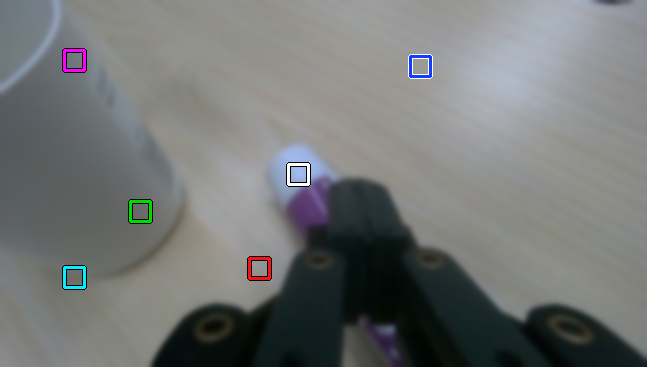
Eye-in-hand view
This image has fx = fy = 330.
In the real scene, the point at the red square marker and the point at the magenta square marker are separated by 10.4 centimeters, point to point.
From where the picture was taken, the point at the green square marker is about 13.5 centimeters away.
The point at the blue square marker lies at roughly 21.6 centimeters from the camera.
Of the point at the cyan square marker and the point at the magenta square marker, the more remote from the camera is the point at the cyan square marker.
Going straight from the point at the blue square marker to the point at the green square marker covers 18.3 centimeters.
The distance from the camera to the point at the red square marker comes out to 15.4 centimeters.
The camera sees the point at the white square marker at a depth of 14.8 centimeters.
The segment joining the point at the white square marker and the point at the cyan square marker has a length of 11.9 centimeters.
